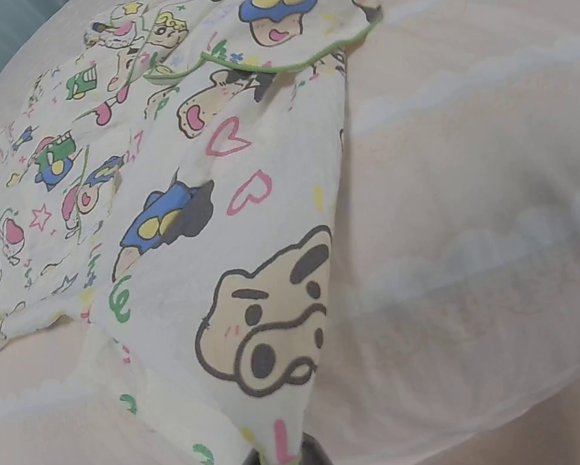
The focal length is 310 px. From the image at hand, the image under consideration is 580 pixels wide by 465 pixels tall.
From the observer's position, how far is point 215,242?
0.110m

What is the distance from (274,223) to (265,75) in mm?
95

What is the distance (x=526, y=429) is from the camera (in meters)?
0.363

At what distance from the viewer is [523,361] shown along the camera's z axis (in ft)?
0.307

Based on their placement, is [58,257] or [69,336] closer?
[69,336]

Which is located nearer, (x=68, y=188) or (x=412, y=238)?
(x=412, y=238)

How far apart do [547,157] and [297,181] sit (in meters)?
0.105

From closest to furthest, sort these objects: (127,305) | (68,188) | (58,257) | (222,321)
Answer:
1. (222,321)
2. (127,305)
3. (58,257)
4. (68,188)

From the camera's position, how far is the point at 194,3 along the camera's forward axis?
23.2 cm

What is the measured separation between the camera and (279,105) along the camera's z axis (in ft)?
0.478

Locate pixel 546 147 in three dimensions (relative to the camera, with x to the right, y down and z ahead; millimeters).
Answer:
(107, -39, 107)

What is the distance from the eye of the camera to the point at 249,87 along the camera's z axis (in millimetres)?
151

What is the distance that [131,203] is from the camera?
0.468 ft

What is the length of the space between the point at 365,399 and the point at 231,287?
0.209 ft

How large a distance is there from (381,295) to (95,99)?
299mm

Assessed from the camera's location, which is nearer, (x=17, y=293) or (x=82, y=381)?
(x=82, y=381)

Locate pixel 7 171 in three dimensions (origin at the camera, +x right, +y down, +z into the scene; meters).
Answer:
(-0.333, -0.085, 0.283)

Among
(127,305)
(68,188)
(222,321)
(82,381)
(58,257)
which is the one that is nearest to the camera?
(222,321)

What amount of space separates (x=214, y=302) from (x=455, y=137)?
117 millimetres

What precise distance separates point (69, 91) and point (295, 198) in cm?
34.1

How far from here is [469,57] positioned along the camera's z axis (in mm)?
136

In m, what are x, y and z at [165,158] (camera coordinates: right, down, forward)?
(-0.062, -0.039, 0.149)

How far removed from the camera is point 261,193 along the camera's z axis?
4.43 inches
